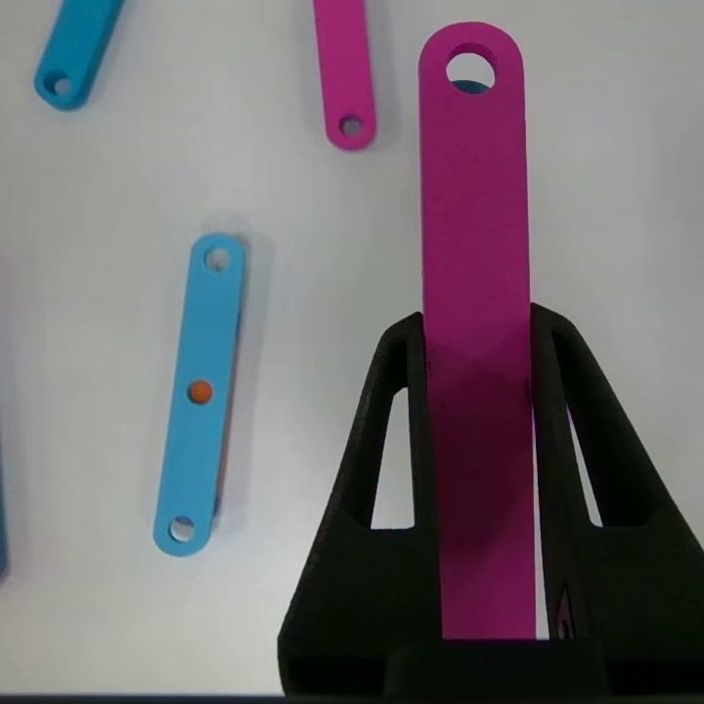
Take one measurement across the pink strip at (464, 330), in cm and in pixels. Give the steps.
Physical size: about 2.0 cm
Edges: (426, 332), (529, 329)
Apparent size = sqrt((529 - 426)^2 + (332 - 329)^2) = 103 px
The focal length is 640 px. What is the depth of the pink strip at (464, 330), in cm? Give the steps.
Distance from the camera = focal length * physical size / apparent size = 640 * 2.0 / 103 = 12.4 cm
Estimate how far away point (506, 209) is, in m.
0.126
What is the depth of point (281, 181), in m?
0.255
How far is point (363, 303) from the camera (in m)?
0.255
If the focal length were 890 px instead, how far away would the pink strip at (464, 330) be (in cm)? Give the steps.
Distance from the camera = focal length * physical size / apparent size = 890 * 2.0 / 103 = 17.3 cm
